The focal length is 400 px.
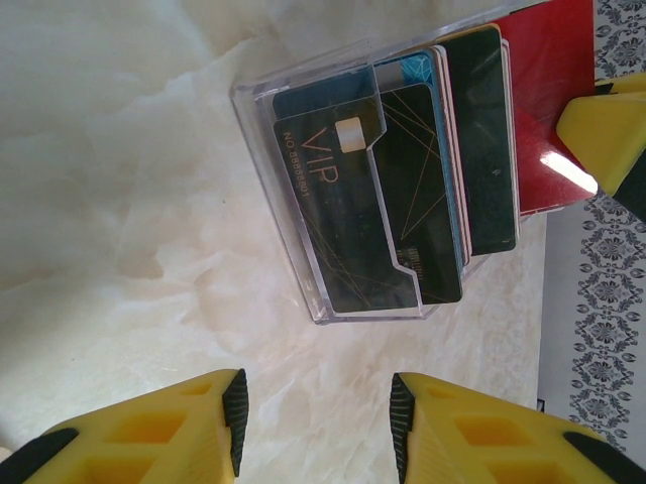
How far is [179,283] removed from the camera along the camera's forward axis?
0.421 feet

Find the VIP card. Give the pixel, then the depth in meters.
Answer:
(328,232), 0.150 meters

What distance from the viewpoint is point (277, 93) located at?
134 mm

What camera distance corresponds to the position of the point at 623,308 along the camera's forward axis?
1.698 ft

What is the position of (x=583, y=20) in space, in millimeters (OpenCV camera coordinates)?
(101, -85, 148)

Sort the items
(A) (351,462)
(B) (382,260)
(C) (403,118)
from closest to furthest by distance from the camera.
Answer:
(C) (403,118), (B) (382,260), (A) (351,462)

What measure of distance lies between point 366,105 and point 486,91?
5.0 cm

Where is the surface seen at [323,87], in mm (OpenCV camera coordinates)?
(2, -50, 125)

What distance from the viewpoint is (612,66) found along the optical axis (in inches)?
18.73

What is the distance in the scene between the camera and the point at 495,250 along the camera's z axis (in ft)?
0.562

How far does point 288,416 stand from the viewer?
0.174 metres

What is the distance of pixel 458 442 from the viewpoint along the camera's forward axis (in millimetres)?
61

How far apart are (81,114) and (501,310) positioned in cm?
40.3

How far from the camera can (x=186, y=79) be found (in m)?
0.123

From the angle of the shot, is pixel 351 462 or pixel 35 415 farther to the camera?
pixel 351 462

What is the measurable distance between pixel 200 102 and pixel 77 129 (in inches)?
1.55

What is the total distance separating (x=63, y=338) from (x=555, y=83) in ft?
0.639

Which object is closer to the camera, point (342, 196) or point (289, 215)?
point (342, 196)
